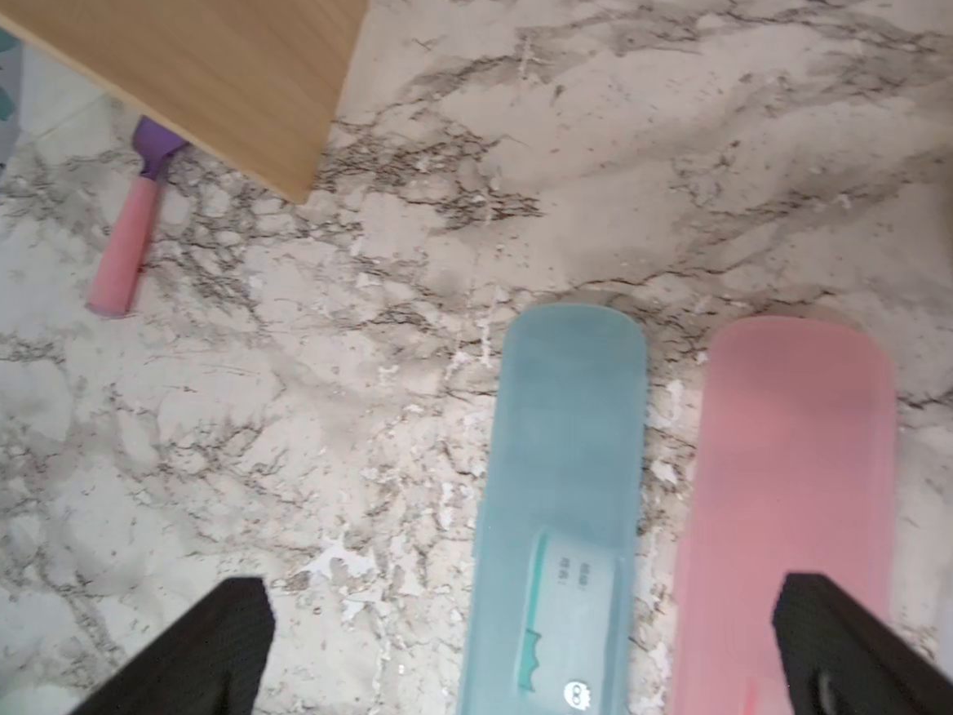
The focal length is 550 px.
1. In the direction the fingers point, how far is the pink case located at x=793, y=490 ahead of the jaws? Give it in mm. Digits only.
115
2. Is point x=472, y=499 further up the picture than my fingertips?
yes
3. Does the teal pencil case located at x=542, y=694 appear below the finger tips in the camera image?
yes
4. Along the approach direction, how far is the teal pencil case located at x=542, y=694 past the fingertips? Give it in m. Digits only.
0.084
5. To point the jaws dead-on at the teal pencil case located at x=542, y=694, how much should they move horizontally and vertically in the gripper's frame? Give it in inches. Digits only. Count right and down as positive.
+0.6, +6.7
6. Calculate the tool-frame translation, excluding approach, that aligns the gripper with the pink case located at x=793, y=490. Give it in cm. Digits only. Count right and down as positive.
+12.1, +8.4
